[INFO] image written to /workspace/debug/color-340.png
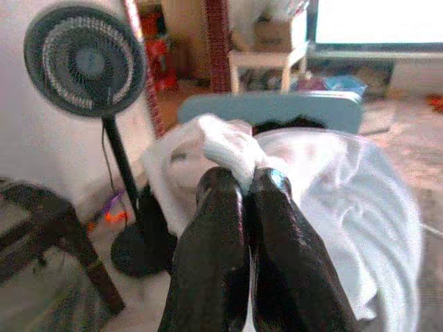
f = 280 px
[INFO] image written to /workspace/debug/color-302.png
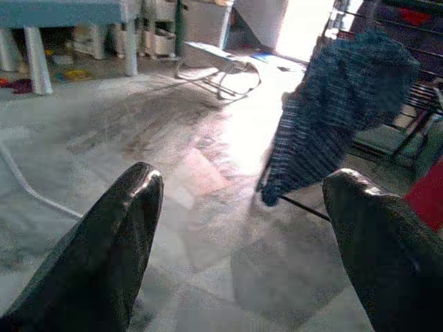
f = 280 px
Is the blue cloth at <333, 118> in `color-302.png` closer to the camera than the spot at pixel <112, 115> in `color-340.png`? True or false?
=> true
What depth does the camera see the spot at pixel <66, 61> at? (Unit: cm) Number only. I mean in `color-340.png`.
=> 62.9
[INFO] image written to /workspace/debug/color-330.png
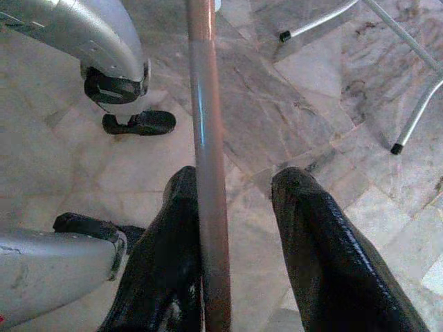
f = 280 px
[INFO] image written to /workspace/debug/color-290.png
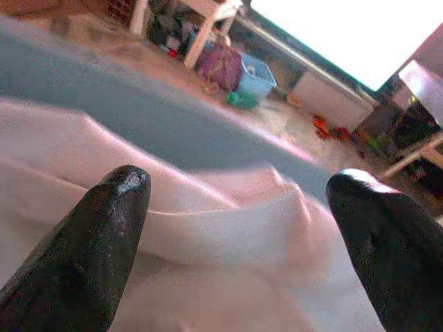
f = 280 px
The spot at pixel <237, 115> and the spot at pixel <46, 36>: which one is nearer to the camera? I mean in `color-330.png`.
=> spot at pixel <46, 36>
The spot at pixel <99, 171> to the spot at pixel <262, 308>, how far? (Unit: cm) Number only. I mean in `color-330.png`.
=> 52.1
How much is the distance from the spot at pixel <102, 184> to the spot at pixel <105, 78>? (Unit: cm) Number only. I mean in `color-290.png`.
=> 15.8
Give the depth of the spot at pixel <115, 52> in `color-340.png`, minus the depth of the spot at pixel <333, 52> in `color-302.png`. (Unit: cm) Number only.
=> 13.3
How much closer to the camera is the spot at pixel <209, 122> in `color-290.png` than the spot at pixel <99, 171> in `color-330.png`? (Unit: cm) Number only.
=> 47.0
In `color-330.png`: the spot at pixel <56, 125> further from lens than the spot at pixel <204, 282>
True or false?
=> true
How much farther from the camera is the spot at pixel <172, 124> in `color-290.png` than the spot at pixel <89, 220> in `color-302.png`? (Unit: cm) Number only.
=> 16.5
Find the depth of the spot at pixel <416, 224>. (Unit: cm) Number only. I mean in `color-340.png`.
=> 28.7
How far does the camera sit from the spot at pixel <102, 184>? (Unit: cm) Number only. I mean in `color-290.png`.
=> 7.9
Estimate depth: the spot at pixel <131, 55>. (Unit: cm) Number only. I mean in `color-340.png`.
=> 67.3
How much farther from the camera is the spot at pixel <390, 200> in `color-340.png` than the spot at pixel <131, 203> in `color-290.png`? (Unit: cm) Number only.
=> 19.6
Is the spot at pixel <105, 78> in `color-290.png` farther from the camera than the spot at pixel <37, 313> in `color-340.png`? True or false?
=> false
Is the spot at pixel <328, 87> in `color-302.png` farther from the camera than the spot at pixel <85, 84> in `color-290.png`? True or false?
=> true
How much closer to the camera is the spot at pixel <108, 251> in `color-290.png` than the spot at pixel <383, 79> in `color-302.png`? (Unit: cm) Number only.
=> 50.2
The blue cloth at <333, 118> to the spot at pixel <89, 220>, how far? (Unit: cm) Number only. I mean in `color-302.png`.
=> 56.7
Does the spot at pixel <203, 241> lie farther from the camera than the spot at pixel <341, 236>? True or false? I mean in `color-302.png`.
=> true
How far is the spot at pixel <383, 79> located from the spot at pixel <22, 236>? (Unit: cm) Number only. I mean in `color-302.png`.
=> 107.3
